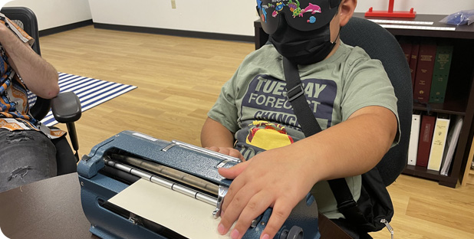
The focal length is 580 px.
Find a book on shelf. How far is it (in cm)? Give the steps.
Position in the image: (424, 70)
Endpoints: (419, 102), (429, 40)
Size in pixels = √((429 - 419)² + (102 - 40)²) = 63 px
Actual size ≈ 24.9 cm
Distance from the camera = focal length · actual size / size in pixels = 580 · 24.9 / 63 = 229.2 cm
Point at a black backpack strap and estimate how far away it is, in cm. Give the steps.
Position in the image: (312, 129)
Endpoints: (283, 57), (355, 220)
Size in pixels = √((355 - 283)² + (220 - 57)²) = 178 px
Actual size ≈ 41.2 cm
Distance from the camera = focal length · actual size / size in pixels = 580 · 41.2 / 178 = 134.2 cm
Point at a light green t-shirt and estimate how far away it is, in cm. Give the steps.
Position in the image: (323, 94)
Endpoints: (209, 116), (392, 90)
Size in pixels = √((392 - 209)² + (116 - 90)²) = 185 px
Actual size ≈ 44.9 cm
Distance from the camera = focal length · actual size / size in pixels = 580 · 44.9 / 185 = 140.8 cm
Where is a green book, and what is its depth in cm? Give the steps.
Position in the image: (440, 73)
Endpoints: (436, 102), (445, 44)
Size in pixels = √((445 - 436)² + (102 - 44)²) = 59 px
Actual size ≈ 22.8 cm
Distance from the camera = focal length · actual size / size in pixels = 580 · 22.8 / 59 = 224.1 cm
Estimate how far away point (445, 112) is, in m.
2.307
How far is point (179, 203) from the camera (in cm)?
103.8
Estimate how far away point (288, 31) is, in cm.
140.6
